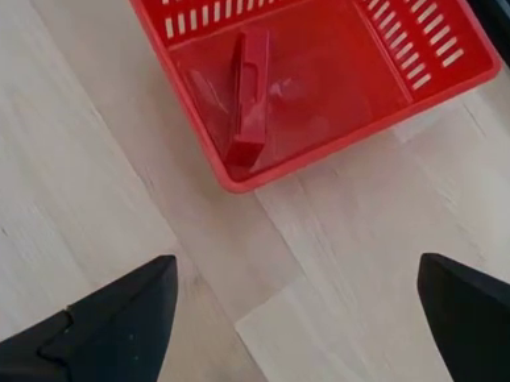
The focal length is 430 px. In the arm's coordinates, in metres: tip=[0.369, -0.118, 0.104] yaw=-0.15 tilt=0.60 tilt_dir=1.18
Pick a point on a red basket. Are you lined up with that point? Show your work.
Red basket: pixel (310, 52)
Spot straight below the gripper: (247, 285)
Error right in the image ~ 0.035 m
Error up in the image ~ 0.136 m
Image right, in the arm's axes = (cos(yaw), sin(yaw)) = (cos(-0.15), sin(-0.15)) = (0.989, -0.149)
Image up, in the arm's axes = (-sin(yaw), cos(yaw)) = (0.149, 0.989)
Move = error right * image right + error up * image up = 0.035 * (0.989, -0.149) + 0.136 * (0.149, 0.989) = (0.055, 0.129) m
Goal = tip + move = (0.369, -0.118) + (0.055, 0.129) = (0.424, 0.011) m
Distance to move = sqrt(0.055**2 + 0.129**2) = 0.140 m
Lined up (within 0.02 m)? 0.140 >= 0.02, so no
